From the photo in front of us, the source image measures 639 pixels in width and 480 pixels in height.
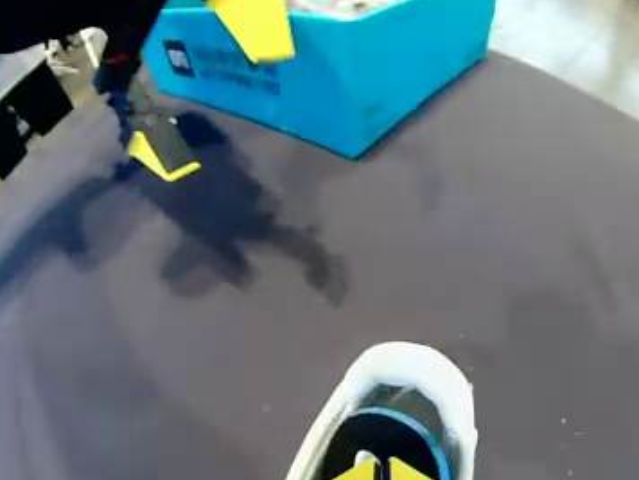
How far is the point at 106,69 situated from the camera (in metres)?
0.186

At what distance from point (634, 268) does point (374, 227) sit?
233 millimetres

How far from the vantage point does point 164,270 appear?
306mm

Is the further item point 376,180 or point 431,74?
point 431,74

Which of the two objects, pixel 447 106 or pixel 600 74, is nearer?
pixel 447 106

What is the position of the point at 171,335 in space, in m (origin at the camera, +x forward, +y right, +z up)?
(0.269, -0.116, -0.067)

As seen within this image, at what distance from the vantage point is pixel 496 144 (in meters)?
0.343

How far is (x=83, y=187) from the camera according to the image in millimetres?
408

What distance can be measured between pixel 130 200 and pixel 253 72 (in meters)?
0.179

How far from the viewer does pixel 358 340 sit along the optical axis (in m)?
0.245

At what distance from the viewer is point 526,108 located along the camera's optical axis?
379 mm

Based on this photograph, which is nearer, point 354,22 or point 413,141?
point 354,22

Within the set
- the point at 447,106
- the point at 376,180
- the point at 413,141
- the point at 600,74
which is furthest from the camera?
the point at 600,74

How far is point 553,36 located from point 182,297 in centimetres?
317.2

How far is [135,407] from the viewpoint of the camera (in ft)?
0.785

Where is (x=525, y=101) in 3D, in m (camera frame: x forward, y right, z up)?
(0.389, 0.234, 0.181)

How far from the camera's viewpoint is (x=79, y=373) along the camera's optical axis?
264mm

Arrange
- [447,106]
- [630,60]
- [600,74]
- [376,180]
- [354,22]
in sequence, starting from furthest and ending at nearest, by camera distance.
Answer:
1. [630,60]
2. [600,74]
3. [447,106]
4. [376,180]
5. [354,22]

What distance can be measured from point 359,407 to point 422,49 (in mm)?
328

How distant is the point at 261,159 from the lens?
367 millimetres

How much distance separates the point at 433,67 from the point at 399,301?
26.0 cm

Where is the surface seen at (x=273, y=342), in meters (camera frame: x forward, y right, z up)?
(0.253, -0.033, -0.069)

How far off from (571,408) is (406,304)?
0.455ft
